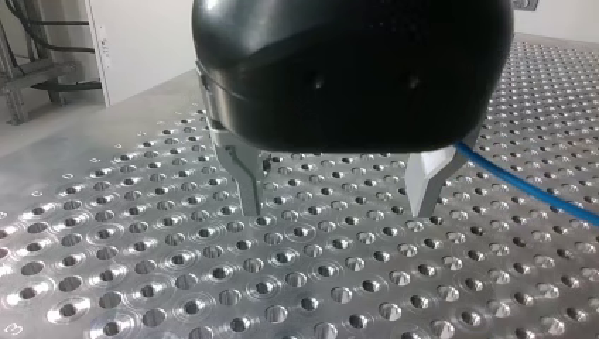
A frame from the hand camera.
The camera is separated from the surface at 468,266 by 7.6 inches.
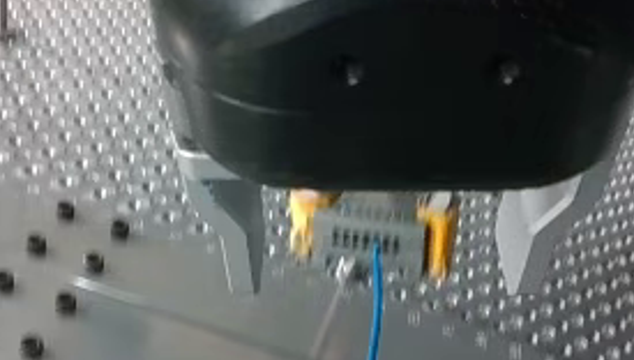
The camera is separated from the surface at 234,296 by 14.2 inches.
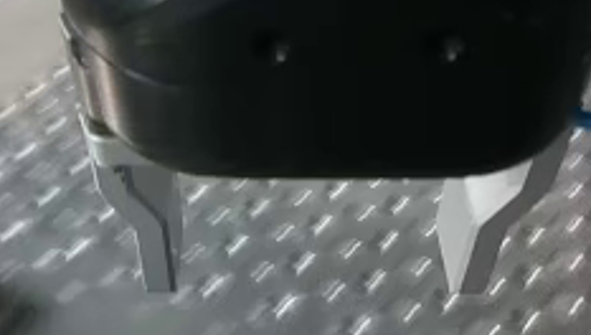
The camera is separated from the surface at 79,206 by 8.9 inches.
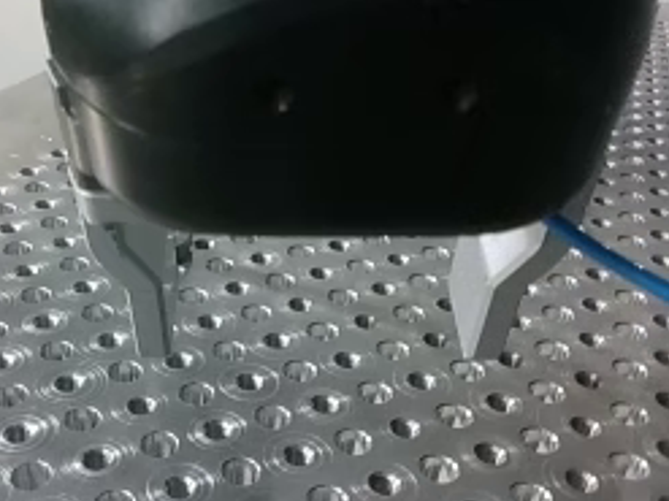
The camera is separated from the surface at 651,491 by 7.4 inches.
